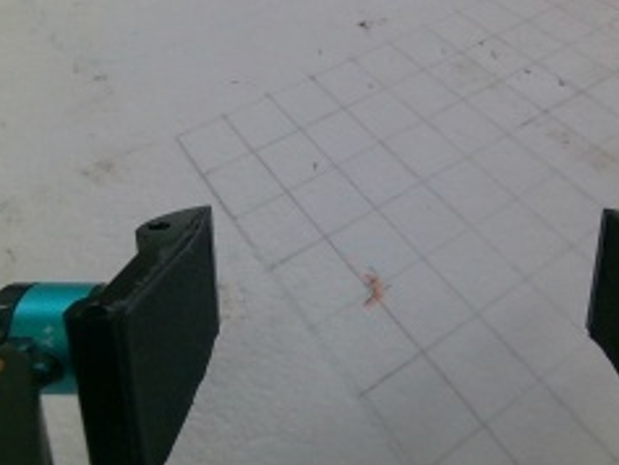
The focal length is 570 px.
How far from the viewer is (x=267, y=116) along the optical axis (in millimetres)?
217

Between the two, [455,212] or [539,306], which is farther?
[455,212]

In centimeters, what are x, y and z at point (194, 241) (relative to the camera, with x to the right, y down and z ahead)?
(-1.8, 0.1, 9.4)

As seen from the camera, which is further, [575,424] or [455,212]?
[455,212]

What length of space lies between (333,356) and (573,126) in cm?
12.5

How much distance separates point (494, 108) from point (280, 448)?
0.473ft

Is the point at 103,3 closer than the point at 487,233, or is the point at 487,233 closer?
the point at 487,233

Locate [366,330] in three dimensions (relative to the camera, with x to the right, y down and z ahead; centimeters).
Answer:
(1.6, 2.7, 15.9)

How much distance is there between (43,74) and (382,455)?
20.8 cm

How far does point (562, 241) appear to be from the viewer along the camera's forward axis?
0.560 ft

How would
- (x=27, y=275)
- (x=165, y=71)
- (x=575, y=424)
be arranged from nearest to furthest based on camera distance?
1. (x=575, y=424)
2. (x=27, y=275)
3. (x=165, y=71)

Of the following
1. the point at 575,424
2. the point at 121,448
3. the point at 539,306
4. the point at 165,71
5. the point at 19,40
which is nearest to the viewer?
the point at 121,448

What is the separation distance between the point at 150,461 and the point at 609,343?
0.246 feet

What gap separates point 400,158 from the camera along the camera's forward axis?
19.8 centimetres

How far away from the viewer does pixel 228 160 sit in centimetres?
20.5

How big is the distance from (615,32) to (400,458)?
204mm

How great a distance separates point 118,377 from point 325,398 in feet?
0.28

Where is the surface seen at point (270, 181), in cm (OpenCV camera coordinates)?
(-1.3, -1.8, 19.6)

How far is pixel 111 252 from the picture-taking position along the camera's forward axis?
184 millimetres

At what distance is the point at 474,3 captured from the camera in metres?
0.26

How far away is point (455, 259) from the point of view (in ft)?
0.56

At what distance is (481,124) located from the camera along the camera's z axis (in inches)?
8.09

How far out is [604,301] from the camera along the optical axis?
95mm
